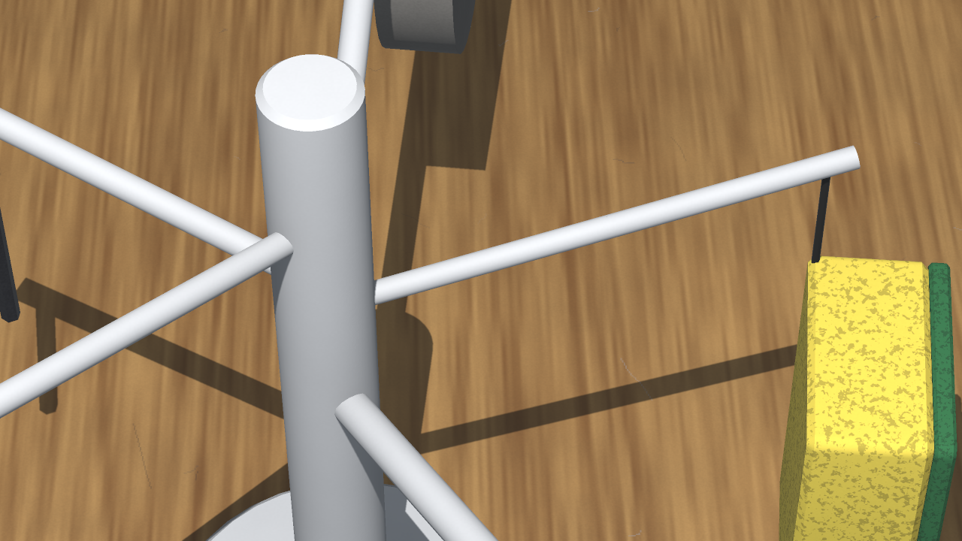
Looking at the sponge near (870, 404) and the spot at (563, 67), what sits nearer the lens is the sponge near (870, 404).
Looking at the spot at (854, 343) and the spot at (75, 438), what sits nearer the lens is the spot at (854, 343).
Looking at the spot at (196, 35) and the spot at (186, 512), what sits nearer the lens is the spot at (186, 512).
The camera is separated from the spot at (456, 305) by 97cm.
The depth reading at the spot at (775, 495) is 92cm.
